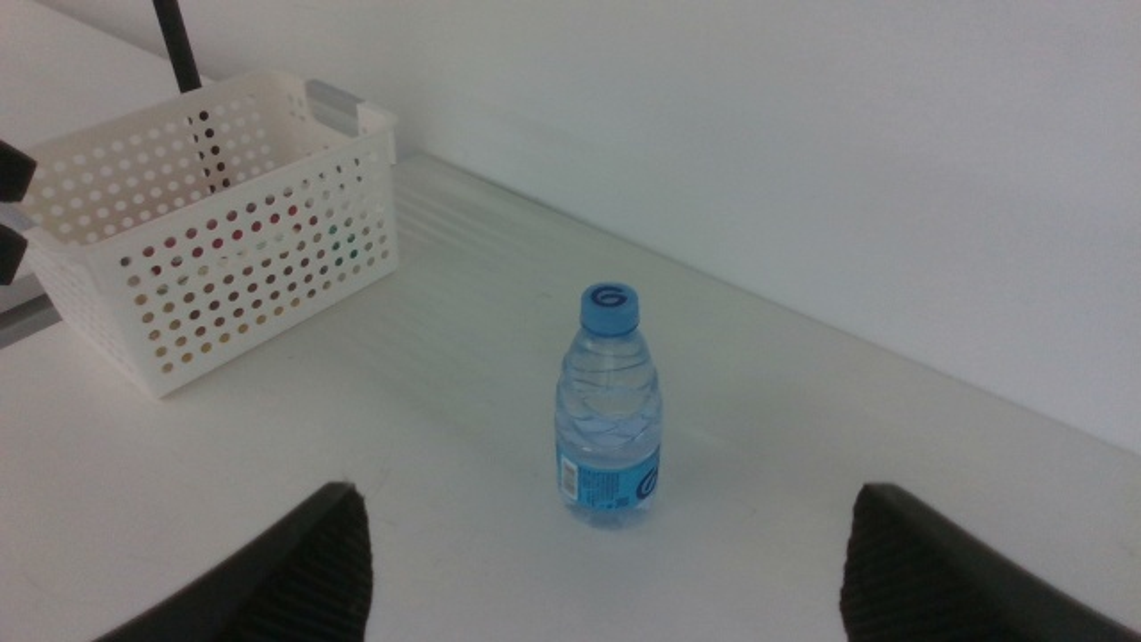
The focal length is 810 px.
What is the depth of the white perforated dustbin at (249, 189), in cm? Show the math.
Actual span: about 28.6 cm
Endpoints: (50, 298), (388, 114)
Span in pixels = sqrt((388 - 50)^2 + (298 - 114)^2) = 385 px
Depth = focal length * actual span / span in pixels = 810 * 28.6 / 385 = 60.2 cm
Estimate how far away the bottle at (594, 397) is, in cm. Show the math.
Actual span: about 6.0 cm
Endpoints: (557, 397), (660, 397)
Span in pixels = 660 - 557 = 103 px
Depth = focal length * actual span / span in pixels = 810 * 6.0 / 103 = 47.2 cm
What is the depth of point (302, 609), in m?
0.09
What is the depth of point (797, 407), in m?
0.60
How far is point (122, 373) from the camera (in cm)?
62.7
